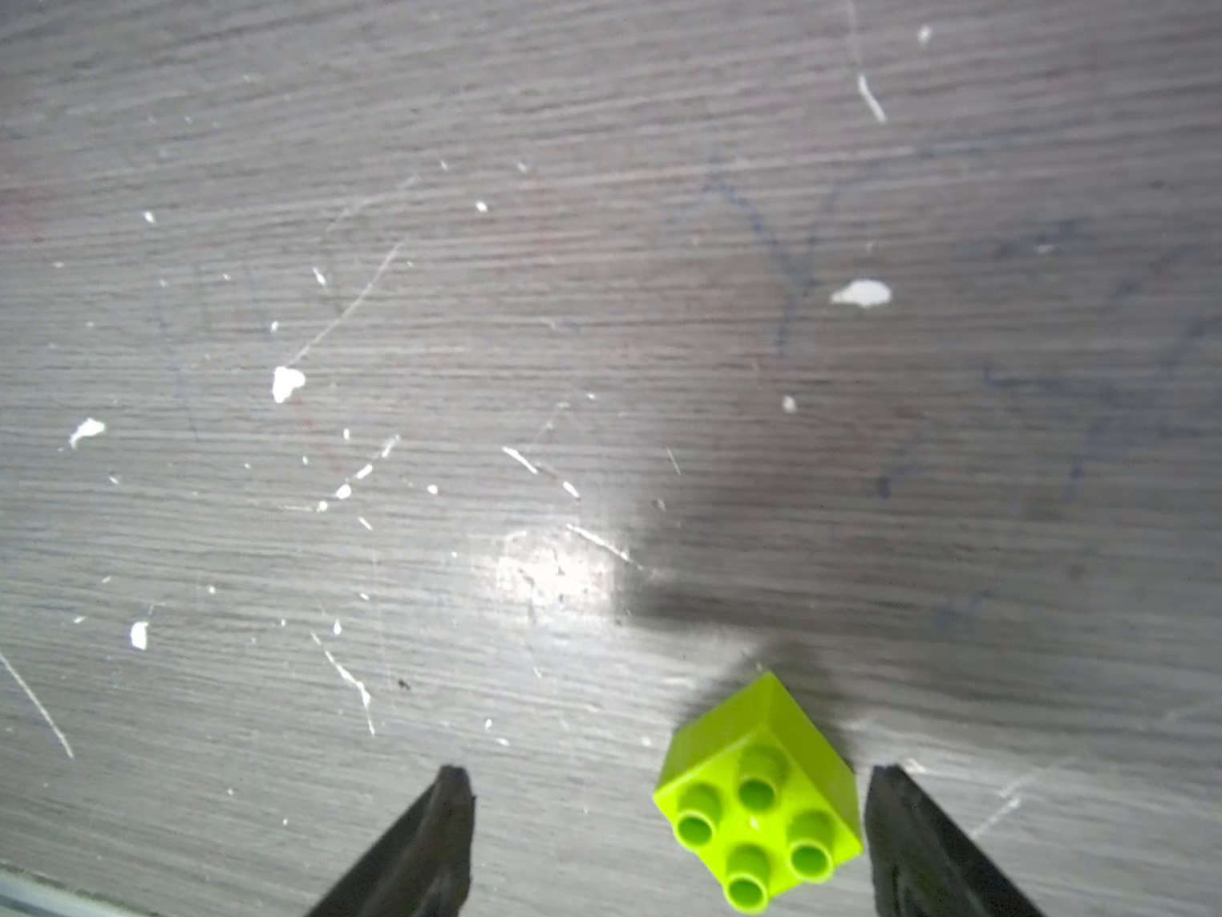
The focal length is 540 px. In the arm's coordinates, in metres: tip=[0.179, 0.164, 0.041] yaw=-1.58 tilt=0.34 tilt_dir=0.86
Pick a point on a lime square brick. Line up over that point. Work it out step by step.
Lime square brick: at (758, 801)
Where the gripper would land: (710, 729)
Gap right in the picture ~ 0.011 m
Gap up in the picture ~ -0.008 m
Picture right, in the arm's axes = (cos(yaw), sin(yaw)) = (cos(-1.58), sin(-1.58)) = (-0.009, -1.000)
Picture up, in the arm's axes = (-sin(yaw), cos(yaw)) = (1.000, -0.009)
Move = gap right * picture right + gap up * picture up = 0.011 * (-0.009, -1.000) + (-0.008) * (1.000, -0.009) = (-0.008, -0.011) m
Goal = tip + move = (0.179, 0.164) + (-0.008, -0.011) = (0.171, 0.153) m
Length of the move = sqrt((-0.008)**2 + (-0.011)**2) = 0.014 m
Lined up before moving (within 0.02 m)? 0.014 < 0.02, so yes
